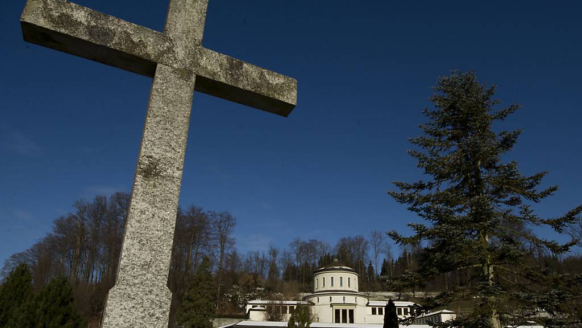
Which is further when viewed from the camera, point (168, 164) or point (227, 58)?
point (227, 58)

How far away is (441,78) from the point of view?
19219 mm

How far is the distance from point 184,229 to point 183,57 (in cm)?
4502

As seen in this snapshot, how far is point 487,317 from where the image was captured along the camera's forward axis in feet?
45.5

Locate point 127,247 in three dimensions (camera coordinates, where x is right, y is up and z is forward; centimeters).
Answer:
(-102, -52, 254)

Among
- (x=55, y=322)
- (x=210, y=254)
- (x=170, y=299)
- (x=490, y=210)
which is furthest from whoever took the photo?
(x=210, y=254)

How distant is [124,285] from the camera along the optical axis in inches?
97.6

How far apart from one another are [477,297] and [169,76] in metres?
15.6

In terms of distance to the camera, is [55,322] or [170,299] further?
[55,322]

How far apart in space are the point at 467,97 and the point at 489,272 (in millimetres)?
7781

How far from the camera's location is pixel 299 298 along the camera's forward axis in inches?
2282

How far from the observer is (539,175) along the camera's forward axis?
648 inches

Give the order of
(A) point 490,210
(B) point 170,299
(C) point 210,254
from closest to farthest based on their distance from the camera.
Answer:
(B) point 170,299 < (A) point 490,210 < (C) point 210,254

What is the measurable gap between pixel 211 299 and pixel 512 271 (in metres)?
28.0

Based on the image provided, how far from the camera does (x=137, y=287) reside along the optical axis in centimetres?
251

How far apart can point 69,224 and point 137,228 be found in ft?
153

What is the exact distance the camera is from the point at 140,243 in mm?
2584

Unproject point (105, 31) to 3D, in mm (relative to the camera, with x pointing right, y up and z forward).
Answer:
(-1369, 979, 3012)

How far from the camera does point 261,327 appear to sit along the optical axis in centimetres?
3284

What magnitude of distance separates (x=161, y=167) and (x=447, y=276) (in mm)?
69839

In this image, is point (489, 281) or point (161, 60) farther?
point (489, 281)

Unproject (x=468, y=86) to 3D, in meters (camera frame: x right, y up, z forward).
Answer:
(8.18, 3.55, 18.80)

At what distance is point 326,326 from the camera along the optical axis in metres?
33.5
